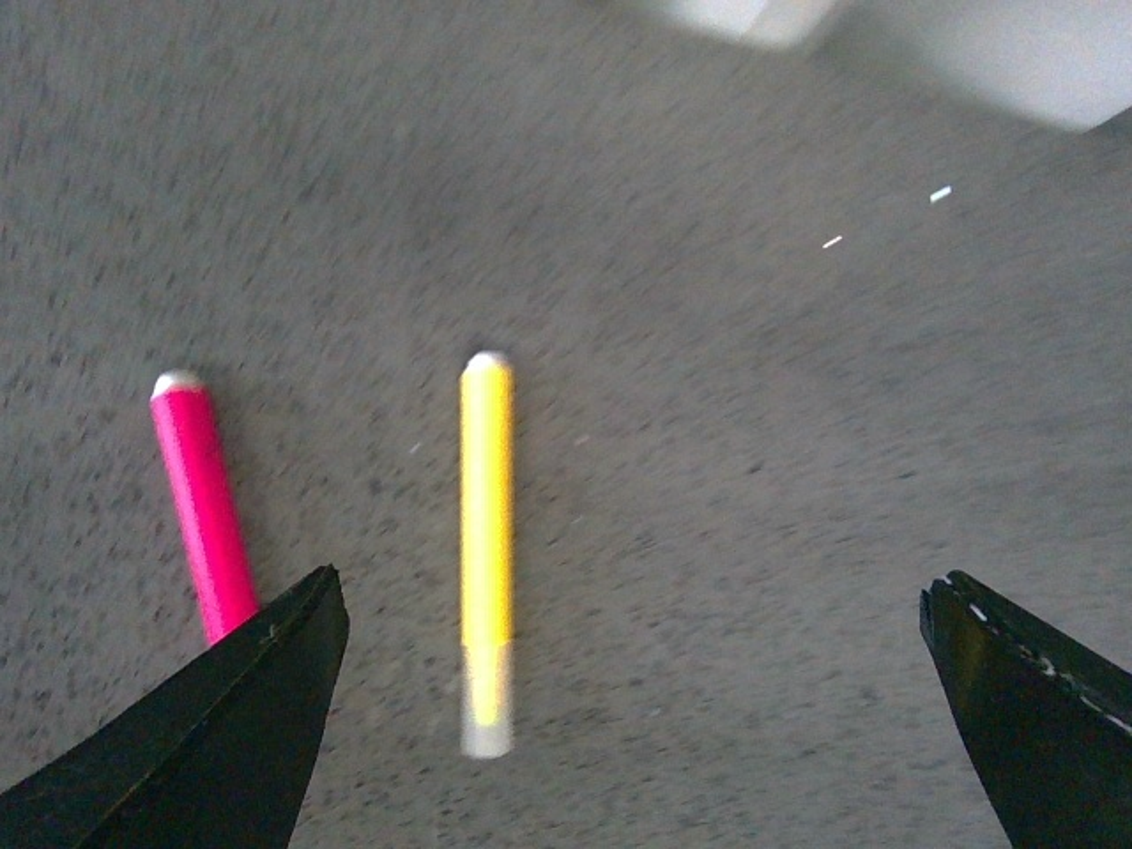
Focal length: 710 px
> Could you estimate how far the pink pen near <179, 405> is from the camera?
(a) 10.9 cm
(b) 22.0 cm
(b)
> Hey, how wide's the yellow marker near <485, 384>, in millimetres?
16 mm
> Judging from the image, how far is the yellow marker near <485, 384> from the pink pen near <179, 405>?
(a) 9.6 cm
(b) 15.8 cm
(a)
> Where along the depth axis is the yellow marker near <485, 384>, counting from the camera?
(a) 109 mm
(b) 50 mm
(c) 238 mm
(c)
